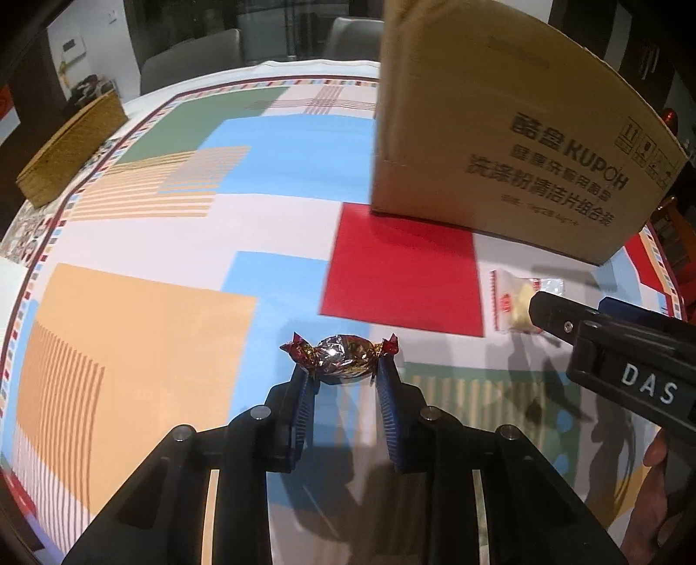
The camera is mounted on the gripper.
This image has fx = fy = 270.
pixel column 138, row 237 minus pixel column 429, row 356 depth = 3 centimeters.
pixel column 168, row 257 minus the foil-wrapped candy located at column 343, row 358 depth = 5 centimeters.
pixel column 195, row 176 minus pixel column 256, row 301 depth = 6 centimeters.
